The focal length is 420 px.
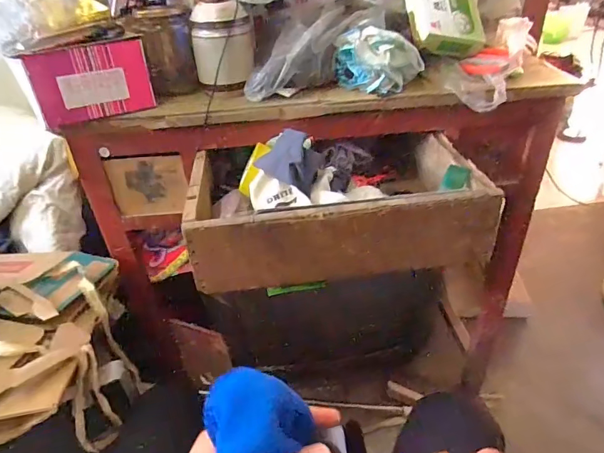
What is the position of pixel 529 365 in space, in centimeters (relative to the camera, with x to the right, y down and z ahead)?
(62.7, 38.4, 116.9)

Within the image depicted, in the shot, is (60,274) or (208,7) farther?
(60,274)

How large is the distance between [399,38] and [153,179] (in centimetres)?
46.0

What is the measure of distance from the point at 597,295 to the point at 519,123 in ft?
3.333

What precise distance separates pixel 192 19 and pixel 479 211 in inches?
20.13

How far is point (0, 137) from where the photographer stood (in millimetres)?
865

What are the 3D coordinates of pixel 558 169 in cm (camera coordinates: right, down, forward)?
(145.3, -32.1, 239.9)

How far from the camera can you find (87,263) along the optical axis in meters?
0.759

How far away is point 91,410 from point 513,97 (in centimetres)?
80.5

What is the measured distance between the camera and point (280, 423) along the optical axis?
0.218m

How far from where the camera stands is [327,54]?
67.1 cm

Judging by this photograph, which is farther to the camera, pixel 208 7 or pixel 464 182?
pixel 208 7

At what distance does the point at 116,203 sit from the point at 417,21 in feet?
1.936

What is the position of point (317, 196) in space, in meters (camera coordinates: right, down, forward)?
(0.020, -0.041, 0.568)

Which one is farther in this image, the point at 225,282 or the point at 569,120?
the point at 569,120

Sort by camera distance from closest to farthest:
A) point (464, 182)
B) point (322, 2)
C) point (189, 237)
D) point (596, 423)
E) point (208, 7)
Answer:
1. point (189, 237)
2. point (464, 182)
3. point (208, 7)
4. point (322, 2)
5. point (596, 423)

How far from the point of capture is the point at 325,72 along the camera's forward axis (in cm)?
68.4

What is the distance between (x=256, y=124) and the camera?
68.4cm

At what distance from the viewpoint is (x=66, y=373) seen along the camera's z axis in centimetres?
56.0

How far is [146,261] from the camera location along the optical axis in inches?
39.80

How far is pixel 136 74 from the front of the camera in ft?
2.090

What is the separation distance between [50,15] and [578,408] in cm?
138.5

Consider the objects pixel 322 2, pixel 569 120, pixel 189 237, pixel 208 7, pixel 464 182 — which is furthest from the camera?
pixel 569 120
